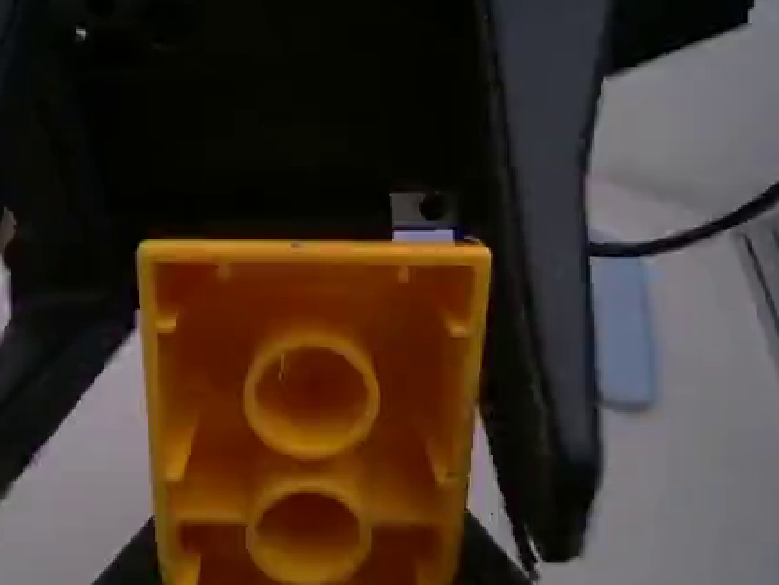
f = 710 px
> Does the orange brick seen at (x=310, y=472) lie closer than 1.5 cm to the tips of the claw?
No.
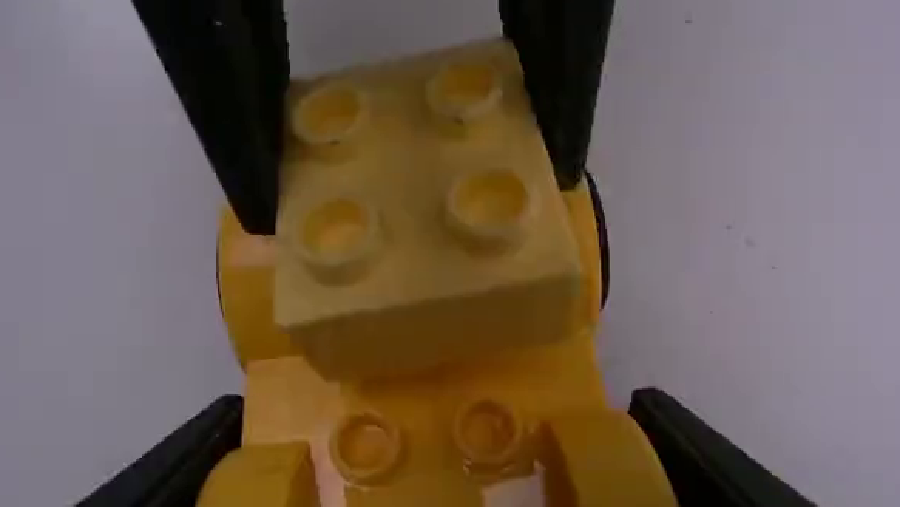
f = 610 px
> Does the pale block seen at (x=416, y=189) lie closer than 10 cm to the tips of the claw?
Yes.
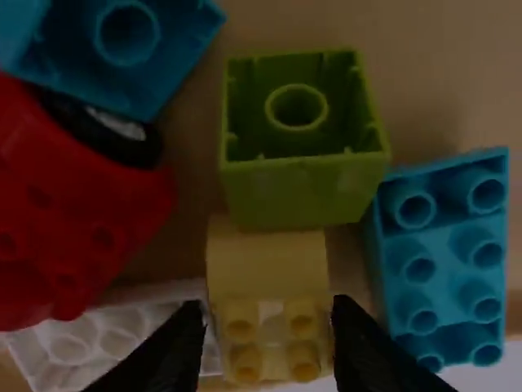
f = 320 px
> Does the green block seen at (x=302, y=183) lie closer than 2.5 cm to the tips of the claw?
No.
